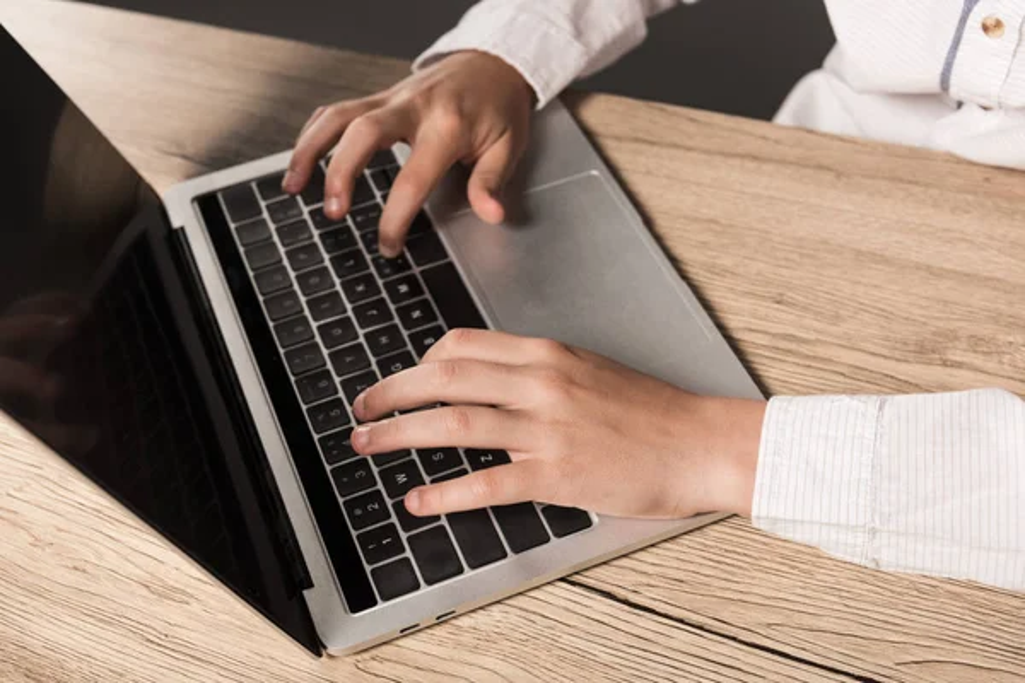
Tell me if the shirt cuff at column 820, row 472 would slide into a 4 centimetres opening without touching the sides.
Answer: No
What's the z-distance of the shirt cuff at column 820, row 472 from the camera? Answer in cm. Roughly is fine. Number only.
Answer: 78
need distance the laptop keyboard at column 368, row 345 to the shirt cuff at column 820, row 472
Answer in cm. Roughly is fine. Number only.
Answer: 25
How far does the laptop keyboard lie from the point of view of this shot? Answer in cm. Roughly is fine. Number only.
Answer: 85
